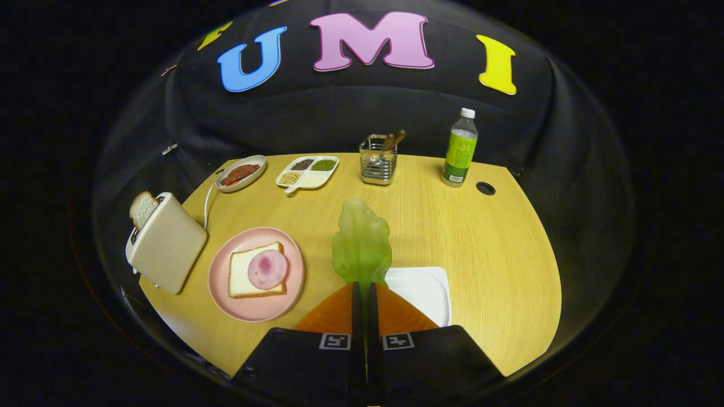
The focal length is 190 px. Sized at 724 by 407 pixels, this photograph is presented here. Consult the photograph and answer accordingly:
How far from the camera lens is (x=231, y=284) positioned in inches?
9.03

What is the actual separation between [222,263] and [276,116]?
23.63 inches

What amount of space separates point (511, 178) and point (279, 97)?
2.778ft

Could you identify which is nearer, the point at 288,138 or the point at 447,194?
the point at 447,194

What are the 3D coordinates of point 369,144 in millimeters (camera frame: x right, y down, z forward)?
(6, -193, 446)

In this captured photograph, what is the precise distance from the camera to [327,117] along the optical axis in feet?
1.823

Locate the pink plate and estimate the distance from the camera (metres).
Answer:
(224, 282), 0.242 metres

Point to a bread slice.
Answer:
(142, 207)

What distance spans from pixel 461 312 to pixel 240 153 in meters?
1.020

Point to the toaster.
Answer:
[166,243]

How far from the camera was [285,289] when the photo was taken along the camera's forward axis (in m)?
0.242

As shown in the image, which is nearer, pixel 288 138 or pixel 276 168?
pixel 276 168

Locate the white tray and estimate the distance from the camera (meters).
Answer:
[424,288], 0.247 meters

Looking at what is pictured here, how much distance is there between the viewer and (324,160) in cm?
55.5

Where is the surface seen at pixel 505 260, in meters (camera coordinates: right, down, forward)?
(0.257, 0.106, 0.262)

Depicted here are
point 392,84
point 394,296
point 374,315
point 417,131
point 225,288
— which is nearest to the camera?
point 374,315

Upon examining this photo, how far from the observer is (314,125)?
1.909ft

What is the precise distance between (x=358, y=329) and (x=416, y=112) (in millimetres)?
642

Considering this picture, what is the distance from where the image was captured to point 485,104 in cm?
44.1

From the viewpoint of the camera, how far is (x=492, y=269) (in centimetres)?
25.5

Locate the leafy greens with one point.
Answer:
(362, 243)

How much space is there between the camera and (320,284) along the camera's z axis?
27.1 centimetres
